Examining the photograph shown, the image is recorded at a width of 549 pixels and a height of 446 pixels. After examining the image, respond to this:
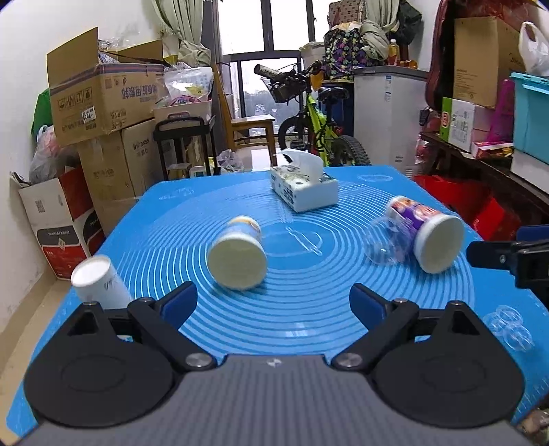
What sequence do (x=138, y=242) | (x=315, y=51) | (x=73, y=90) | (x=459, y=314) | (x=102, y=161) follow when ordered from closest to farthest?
1. (x=459, y=314)
2. (x=138, y=242)
3. (x=73, y=90)
4. (x=102, y=161)
5. (x=315, y=51)

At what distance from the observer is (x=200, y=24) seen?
1.35m

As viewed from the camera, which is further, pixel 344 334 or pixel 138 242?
pixel 138 242

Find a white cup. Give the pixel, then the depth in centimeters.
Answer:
(98, 283), 19.9 centimeters

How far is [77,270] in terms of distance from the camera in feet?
0.68

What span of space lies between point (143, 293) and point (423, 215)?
370 mm

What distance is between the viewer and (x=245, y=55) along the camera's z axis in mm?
2490

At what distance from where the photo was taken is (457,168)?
3.300ft

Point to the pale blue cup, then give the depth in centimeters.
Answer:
(238, 254), 27.4 centimeters

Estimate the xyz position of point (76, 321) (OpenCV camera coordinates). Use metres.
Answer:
(-0.072, 0.035, 0.067)

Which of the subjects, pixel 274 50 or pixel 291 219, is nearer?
pixel 291 219

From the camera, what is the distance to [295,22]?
7.579 ft

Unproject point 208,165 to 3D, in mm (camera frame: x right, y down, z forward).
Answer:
(-230, -209, 859)

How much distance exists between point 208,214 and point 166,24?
5.821 feet

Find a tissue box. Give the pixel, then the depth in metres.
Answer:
(304, 187), 0.431 metres

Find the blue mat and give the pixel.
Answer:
(309, 309)

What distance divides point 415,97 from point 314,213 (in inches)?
47.83

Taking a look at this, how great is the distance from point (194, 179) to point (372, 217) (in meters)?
0.46

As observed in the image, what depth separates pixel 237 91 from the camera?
2.72 m

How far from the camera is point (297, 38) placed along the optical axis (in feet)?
7.93

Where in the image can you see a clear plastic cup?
[386,245]

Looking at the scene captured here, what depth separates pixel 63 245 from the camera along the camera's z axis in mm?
820
